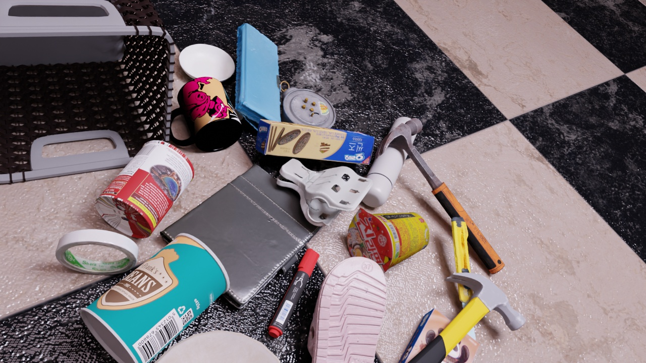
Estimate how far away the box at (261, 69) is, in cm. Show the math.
Endpoints: (255, 28), (255, 129)
True size ≈ 19.1 cm
Size in the image = 129 - 28 = 101 px
Focal length ≈ 460 px
Distance = focal length · true size / size in the image = 460 · 19.1 / 101 = 87.0 cm
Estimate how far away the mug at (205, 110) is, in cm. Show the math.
Endpoints: (206, 76), (206, 152)
True size ≈ 12.7 cm
Size in the image = 152 - 76 = 76 px
Distance = focal length · true size / size in the image = 460 · 12.7 / 76 = 76.9 cm
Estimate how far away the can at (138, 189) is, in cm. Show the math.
Endpoints: (175, 146), (114, 228)
True size ≈ 14.6 cm
Size in the image = √((175 - 114)² + (228 - 146)²) = 102 px
Distance = focal length · true size / size in the image = 460 · 14.6 / 102 = 65.8 cm
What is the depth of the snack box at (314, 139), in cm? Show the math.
Endpoints: (256, 136), (372, 151)
True size ≈ 20.5 cm
Size in the image = √((372 - 256)² + (151 - 136)²) = 117 px
Distance = focal length · true size / size in the image = 460 · 20.5 / 117 = 80.6 cm
